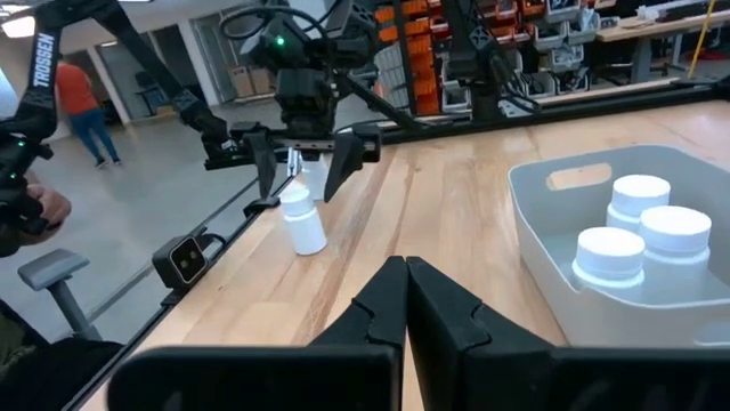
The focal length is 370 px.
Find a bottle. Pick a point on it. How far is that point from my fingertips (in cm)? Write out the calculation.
Where the fingertips would meet: at (402, 270), depth ≈ 10.9 cm
Bottle: at (302, 220), depth ≈ 41.0 cm
Forward = object depth - fingertip depth = 41.0 - 10.9 = 30.1 cm
Right of the fingertips ≈ -8.1 cm
Down from the fingertips ≈ -0.4 cm
Total distance = √(forward² + right² + down²) = √(30.1² + (-8.1)² + (-0.4)²) = 31.2 cm
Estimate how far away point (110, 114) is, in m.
4.912
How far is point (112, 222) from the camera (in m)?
3.117
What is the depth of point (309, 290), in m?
0.372
